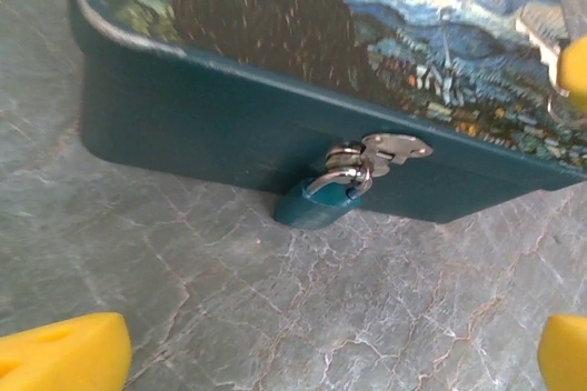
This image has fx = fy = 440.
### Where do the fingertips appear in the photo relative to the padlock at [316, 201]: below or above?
Below.

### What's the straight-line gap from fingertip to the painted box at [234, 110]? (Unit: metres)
Roughly 0.060 meters.

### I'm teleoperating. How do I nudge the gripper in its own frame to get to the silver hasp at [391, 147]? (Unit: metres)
Right 0.017 meters; up 0.024 meters; forward 0.049 meters.

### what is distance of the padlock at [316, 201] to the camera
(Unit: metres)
Roughly 0.154 meters.

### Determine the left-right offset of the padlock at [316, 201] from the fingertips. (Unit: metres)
Left 0.006 meters.

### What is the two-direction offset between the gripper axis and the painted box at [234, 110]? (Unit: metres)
Left 0.026 meters; up 0.038 meters.

